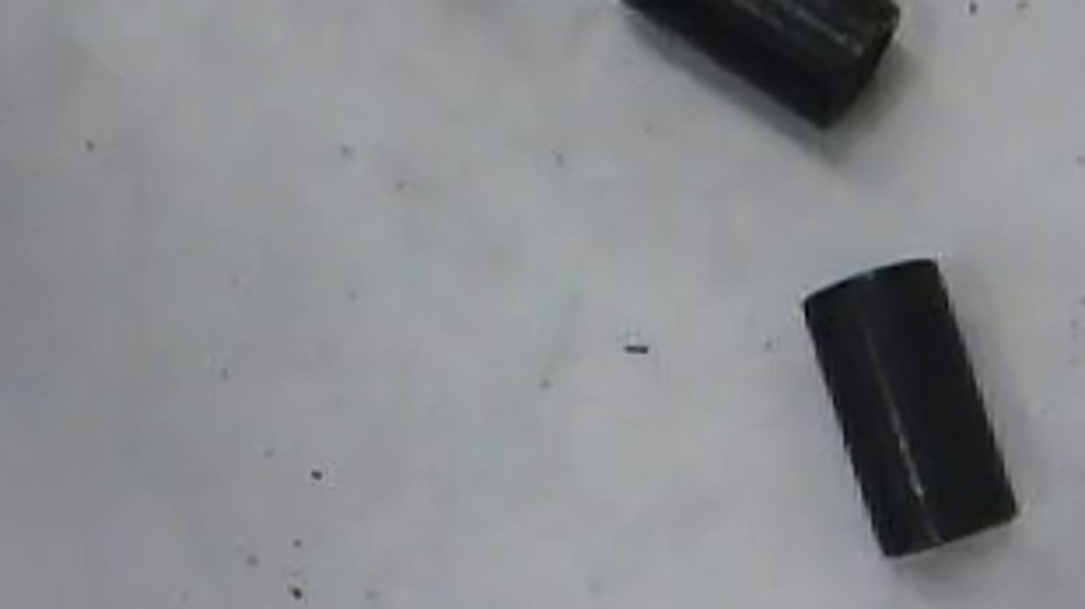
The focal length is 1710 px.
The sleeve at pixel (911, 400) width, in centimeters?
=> approx. 1.8cm
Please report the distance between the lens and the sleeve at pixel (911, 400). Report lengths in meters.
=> approx. 0.209m
